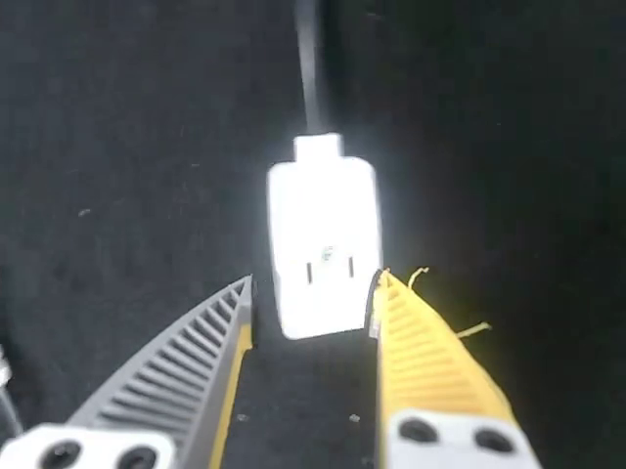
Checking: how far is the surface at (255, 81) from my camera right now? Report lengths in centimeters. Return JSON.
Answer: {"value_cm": 13.6}
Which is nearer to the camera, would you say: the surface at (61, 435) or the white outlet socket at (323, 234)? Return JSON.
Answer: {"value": "surface at (61, 435)"}
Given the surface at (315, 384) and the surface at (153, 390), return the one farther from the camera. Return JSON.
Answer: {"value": "surface at (315, 384)"}
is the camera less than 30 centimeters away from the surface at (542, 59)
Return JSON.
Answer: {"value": true}
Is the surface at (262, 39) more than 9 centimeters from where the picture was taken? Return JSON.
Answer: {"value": true}
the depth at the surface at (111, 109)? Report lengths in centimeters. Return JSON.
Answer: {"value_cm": 13.8}
